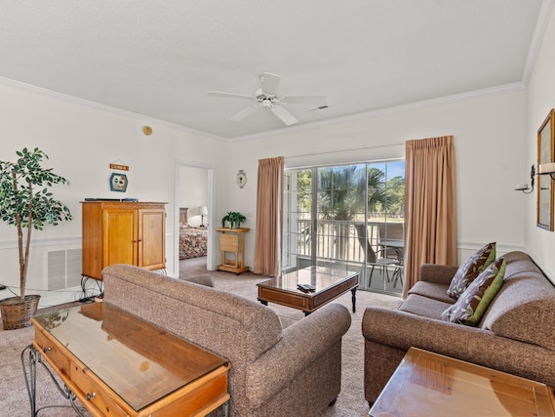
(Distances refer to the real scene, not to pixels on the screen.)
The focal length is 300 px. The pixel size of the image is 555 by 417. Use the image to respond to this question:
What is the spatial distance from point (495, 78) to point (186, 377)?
415 centimetres

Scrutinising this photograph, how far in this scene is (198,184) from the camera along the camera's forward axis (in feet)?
30.6

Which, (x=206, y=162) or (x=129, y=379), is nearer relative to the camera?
(x=129, y=379)

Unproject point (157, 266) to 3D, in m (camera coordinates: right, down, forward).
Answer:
(-1.72, 0.82, 4.27)

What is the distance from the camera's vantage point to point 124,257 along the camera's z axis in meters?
3.87

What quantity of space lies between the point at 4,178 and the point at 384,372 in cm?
410

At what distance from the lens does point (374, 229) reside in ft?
15.2

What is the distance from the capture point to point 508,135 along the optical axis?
3.60m

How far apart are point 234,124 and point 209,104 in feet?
3.38

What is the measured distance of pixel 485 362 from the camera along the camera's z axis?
4.79 feet

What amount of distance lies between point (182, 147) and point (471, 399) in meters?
5.23

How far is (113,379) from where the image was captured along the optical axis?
1.09 meters

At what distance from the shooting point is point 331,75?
3280 millimetres

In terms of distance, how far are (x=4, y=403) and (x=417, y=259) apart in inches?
170

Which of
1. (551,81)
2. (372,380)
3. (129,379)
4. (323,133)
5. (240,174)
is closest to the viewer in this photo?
(129,379)

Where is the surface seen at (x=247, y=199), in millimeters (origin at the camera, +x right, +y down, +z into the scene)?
(-622, -181, 6110)

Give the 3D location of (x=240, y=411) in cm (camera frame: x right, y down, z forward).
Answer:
(-16, 89, 131)

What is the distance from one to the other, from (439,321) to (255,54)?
262cm

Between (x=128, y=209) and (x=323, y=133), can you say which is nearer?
(x=128, y=209)

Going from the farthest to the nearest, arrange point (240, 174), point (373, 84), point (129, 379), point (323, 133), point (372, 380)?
point (240, 174), point (323, 133), point (373, 84), point (372, 380), point (129, 379)

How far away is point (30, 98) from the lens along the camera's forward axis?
3616mm

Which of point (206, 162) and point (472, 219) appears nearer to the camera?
point (472, 219)

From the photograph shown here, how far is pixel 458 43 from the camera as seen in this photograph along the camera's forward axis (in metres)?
2.66
